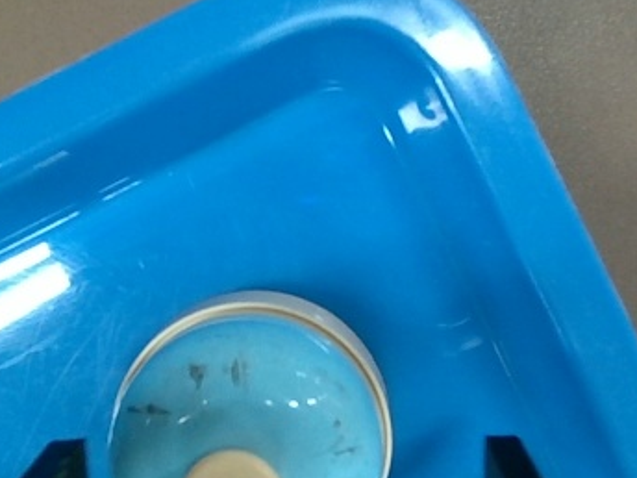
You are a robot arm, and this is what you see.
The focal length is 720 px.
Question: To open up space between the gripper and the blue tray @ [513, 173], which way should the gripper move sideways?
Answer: left

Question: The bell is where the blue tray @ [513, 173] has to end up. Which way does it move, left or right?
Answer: left

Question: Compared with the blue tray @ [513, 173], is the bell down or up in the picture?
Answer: down

